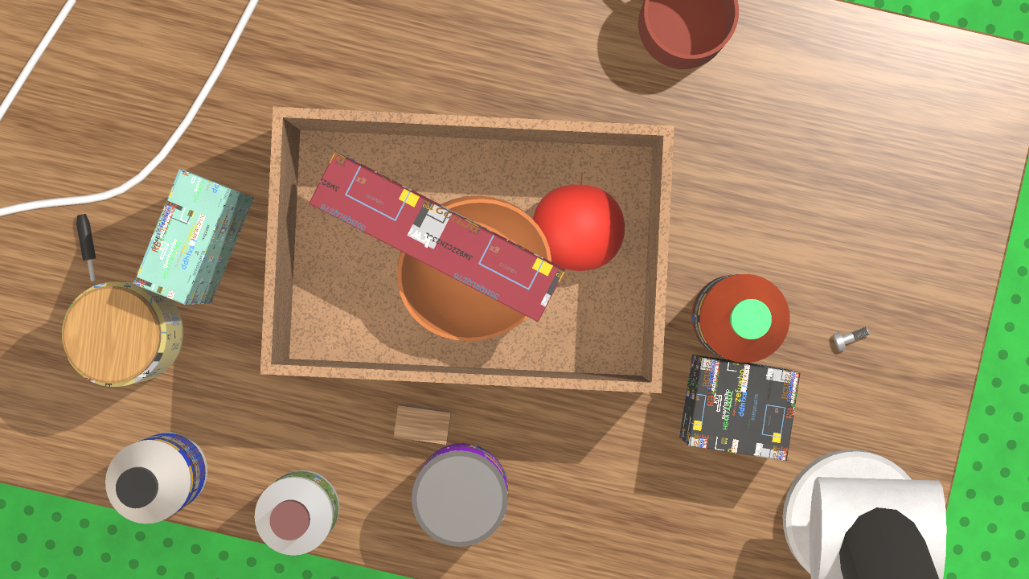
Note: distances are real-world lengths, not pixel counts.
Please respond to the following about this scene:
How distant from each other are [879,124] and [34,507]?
4.012 feet

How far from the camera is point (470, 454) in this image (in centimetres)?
211.3

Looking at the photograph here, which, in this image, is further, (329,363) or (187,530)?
(187,530)

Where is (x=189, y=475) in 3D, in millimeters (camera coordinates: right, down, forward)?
(-248, 142, 2099)

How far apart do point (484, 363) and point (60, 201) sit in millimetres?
366

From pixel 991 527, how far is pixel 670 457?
92.2 centimetres

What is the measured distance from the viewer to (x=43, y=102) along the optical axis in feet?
7.288

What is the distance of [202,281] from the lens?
209.2cm

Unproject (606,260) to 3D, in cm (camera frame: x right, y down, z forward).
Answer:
(7.3, -2.3, 216.8)

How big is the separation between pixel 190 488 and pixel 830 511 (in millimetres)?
489

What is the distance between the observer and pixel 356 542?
7.288 ft

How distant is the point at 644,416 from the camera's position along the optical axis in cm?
222.1

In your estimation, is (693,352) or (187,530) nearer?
(693,352)

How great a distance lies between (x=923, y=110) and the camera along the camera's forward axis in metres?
2.221

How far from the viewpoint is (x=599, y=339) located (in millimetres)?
2218

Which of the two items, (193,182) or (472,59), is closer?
(193,182)

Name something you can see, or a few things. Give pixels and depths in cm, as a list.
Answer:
- bolt (849, 338): 221.0 cm
- can (461, 494): 211.1 cm

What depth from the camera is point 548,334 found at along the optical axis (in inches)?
87.34
